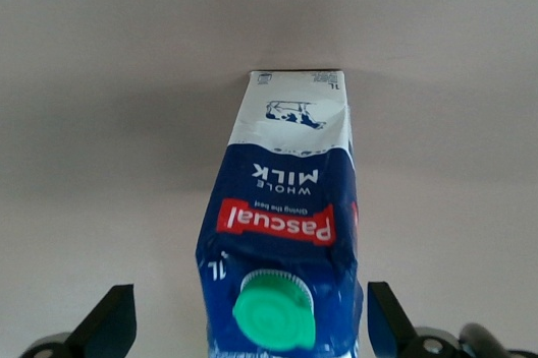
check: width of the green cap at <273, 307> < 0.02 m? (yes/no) no
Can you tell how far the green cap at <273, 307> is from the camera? 15.8 cm
